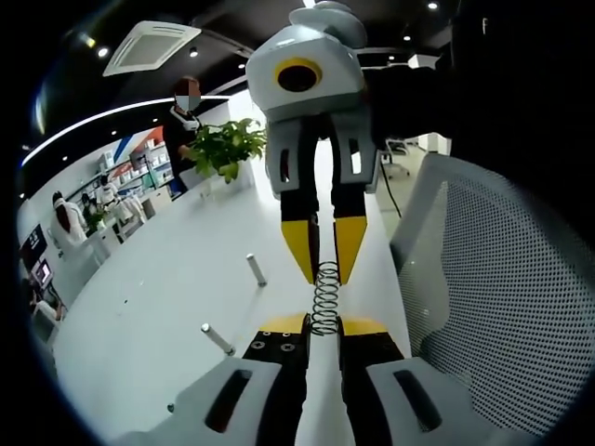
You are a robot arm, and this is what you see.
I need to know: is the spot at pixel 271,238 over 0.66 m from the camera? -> No
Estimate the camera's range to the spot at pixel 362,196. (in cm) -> About 12.6 cm
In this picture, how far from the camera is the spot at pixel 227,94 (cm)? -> About 360.0 cm
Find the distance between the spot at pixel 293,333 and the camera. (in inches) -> About 3.4 in
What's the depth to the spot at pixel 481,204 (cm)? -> About 13.7 cm
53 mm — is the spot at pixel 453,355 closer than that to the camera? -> No
